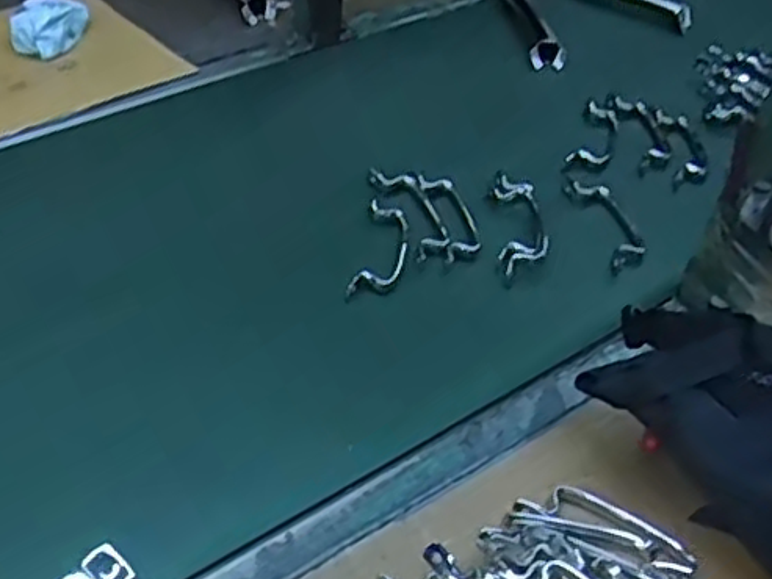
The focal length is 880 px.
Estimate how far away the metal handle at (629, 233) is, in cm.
79.7
